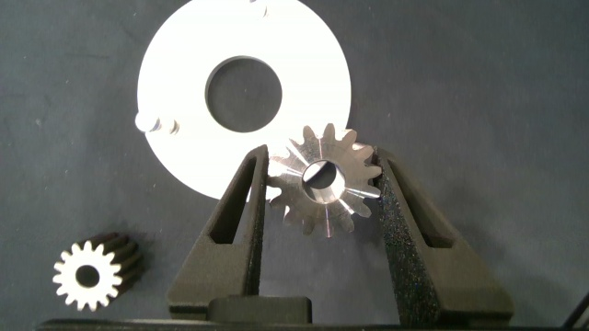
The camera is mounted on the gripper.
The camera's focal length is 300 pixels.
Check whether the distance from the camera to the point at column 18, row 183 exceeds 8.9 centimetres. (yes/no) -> Yes.
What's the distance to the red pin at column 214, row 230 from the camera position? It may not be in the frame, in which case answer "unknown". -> unknown
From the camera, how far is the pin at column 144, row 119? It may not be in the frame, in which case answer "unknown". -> 17.9 centimetres.
